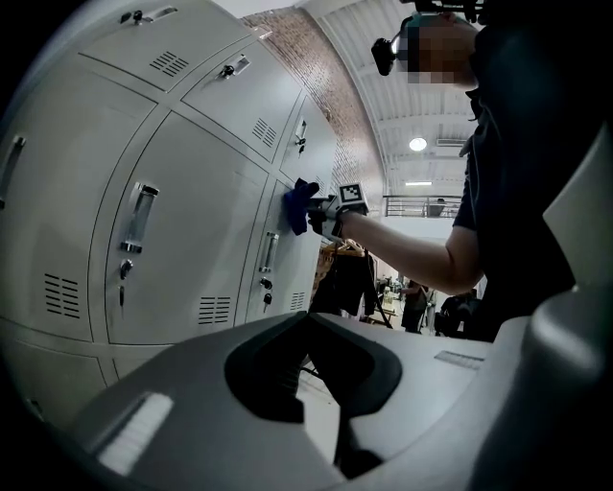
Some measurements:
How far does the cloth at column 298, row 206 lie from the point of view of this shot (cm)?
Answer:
41.0 centimeters
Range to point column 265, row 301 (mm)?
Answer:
359 millimeters
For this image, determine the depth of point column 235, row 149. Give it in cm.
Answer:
26.7 centimeters
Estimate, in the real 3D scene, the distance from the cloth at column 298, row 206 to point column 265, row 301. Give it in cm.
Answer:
27.9 centimeters
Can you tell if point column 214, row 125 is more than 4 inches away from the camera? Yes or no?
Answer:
yes
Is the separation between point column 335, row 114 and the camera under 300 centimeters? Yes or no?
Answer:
yes
